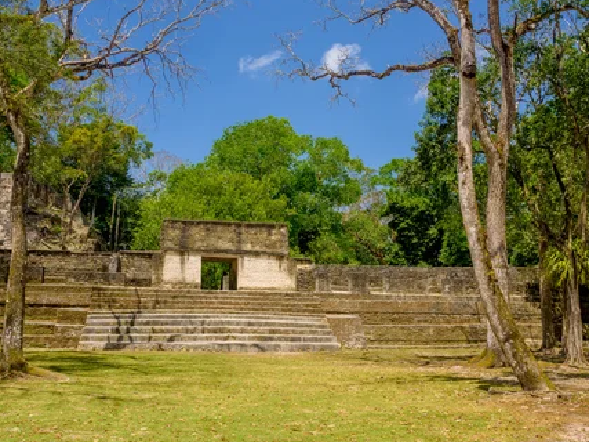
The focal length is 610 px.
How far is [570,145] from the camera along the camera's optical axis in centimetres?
1111

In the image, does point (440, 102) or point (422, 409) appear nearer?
point (422, 409)

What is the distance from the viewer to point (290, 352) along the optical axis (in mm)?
12491

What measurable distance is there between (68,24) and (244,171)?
2271cm

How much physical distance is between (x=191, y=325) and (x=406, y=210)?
18.2 metres

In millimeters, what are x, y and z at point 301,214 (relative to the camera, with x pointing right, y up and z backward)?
(331, 297, -29372)

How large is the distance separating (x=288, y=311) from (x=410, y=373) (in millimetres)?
6282

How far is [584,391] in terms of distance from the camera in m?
6.82

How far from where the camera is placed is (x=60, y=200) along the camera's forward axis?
32.1 m

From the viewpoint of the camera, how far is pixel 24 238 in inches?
293

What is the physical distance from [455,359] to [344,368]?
2630 mm

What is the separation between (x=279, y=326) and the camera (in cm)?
1378

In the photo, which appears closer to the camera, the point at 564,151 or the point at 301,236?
the point at 564,151

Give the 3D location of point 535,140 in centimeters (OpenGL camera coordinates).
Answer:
(439, 147, -1114)

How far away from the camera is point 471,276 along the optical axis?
17667mm

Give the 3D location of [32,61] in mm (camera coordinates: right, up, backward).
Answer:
(-3253, 1978, -7621)

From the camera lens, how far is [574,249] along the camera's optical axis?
33.7 feet

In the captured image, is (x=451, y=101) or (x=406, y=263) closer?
(x=451, y=101)

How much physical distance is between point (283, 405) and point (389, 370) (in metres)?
3.61

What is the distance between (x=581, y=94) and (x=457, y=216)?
752cm

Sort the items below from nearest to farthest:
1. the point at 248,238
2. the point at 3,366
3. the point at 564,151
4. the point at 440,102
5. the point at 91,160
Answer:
the point at 3,366 < the point at 564,151 < the point at 440,102 < the point at 248,238 < the point at 91,160

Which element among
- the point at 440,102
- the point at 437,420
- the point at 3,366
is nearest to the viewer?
the point at 437,420

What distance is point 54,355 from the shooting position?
10547 mm
